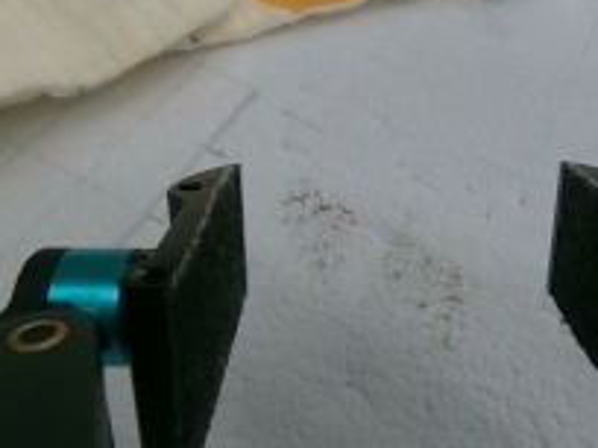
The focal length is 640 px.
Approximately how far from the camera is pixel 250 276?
0.474 feet

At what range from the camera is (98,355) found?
65 millimetres

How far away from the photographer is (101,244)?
5.87 inches

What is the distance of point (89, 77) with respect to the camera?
0.548 feet

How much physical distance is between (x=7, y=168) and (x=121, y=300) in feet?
0.35

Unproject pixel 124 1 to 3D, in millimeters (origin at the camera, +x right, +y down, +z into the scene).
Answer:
(-49, -63, 179)

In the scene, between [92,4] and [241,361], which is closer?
[241,361]

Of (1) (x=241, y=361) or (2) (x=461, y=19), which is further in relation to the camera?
(2) (x=461, y=19)

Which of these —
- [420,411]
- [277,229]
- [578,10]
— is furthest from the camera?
[578,10]

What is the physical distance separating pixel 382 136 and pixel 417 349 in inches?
2.34

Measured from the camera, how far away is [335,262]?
147 mm

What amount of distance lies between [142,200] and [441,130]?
0.08 metres

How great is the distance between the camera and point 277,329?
138 millimetres

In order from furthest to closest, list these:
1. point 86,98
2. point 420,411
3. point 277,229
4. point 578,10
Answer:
1. point 578,10
2. point 86,98
3. point 277,229
4. point 420,411

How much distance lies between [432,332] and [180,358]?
0.256ft

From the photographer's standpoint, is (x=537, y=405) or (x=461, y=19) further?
(x=461, y=19)

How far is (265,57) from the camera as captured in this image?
184 mm

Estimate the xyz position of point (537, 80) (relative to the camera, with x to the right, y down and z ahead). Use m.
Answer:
(0.069, -0.042, 0.179)

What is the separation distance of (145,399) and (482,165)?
0.12 metres

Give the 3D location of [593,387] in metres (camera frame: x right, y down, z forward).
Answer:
(0.061, 0.034, 0.130)

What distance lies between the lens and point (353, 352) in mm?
135

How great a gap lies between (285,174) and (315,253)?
0.94 inches

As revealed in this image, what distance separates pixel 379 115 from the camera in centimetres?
17.1
